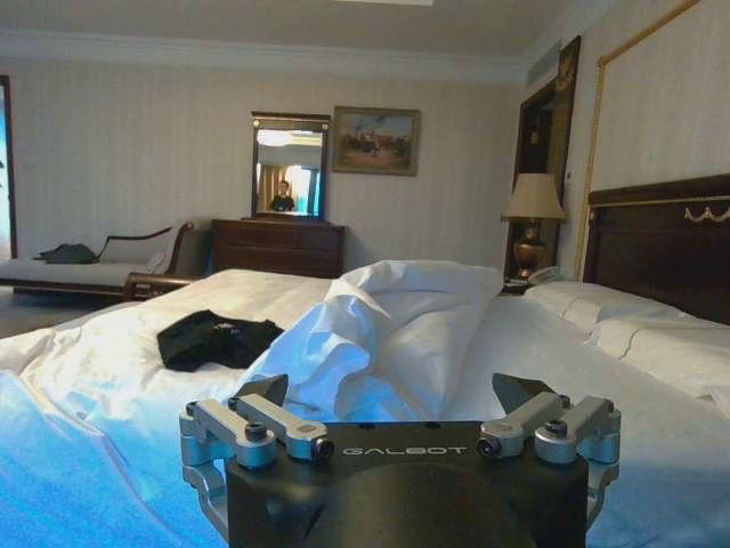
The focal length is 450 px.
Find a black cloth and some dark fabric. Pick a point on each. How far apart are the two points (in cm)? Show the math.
Black cloth: at (203, 337), depth ≈ 105.0 cm
Dark fabric: at (70, 254), depth ≈ 412.6 cm
Gap across the image ≈ 239.4 cm
Depth gap = 412.6 − 105.0 = 307.6 cm
Straight-line distance = √(gap across the image² + depth gap²) = √(239.4² + 307.6²) = 389.8 cm
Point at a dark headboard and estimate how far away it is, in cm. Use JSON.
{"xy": [657, 244], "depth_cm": 198.0}
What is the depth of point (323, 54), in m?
4.119
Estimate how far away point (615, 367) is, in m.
1.315
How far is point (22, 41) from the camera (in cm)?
416.6
